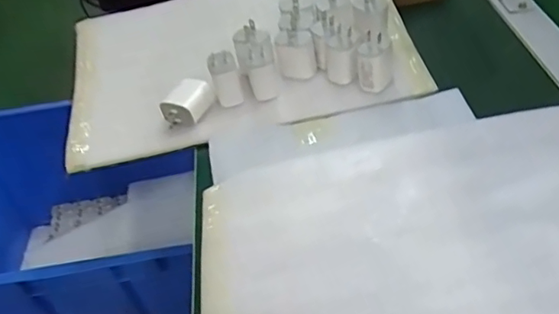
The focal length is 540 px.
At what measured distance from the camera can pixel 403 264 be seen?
41.1cm

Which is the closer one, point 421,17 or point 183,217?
point 421,17

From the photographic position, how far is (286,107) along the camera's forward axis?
606 millimetres

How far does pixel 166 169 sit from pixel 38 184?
241 millimetres

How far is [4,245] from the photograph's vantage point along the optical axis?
1120 mm

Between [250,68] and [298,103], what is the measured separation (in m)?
0.064

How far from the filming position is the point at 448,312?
1.234 feet

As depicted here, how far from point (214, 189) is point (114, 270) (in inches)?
10.63

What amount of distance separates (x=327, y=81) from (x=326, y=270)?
0.270 m

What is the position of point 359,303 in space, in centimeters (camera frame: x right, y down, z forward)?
(6.0, 11.1, 39.7)

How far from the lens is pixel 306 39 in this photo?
2.031 ft

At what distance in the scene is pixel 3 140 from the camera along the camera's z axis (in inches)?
40.15

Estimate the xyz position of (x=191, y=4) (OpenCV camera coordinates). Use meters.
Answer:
(-0.117, -0.204, 0.764)

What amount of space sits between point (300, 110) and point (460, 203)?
223 millimetres

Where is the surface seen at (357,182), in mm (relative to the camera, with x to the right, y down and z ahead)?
(70, 23, 479)

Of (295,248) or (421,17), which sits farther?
(421,17)

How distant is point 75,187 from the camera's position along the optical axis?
110.9 cm

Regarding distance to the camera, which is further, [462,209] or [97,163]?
[97,163]

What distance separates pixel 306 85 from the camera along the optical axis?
0.630 meters

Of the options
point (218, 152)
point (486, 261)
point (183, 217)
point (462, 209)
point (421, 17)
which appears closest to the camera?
point (486, 261)

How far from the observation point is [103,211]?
1094mm

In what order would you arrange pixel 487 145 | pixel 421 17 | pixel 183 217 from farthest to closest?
pixel 183 217
pixel 421 17
pixel 487 145
